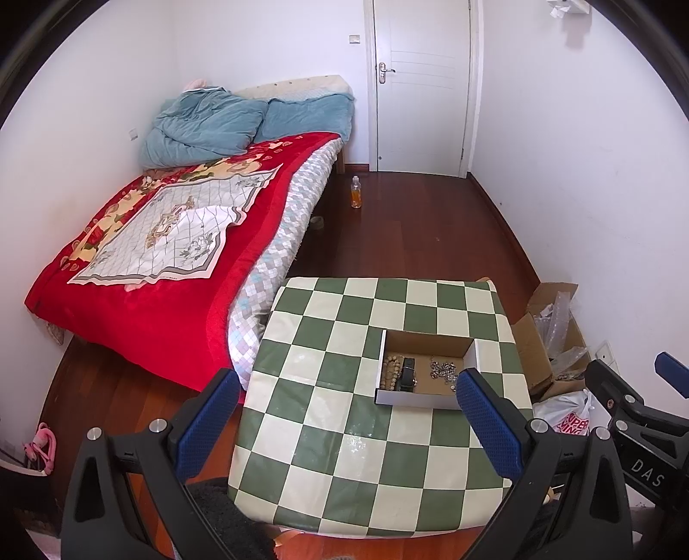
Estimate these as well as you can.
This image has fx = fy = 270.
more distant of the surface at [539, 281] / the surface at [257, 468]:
the surface at [539, 281]
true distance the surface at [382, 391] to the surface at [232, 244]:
0.575 meters
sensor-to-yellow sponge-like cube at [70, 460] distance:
no yellow sponge-like cube visible
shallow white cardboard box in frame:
true
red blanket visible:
true
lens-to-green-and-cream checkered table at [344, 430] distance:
0.409 meters
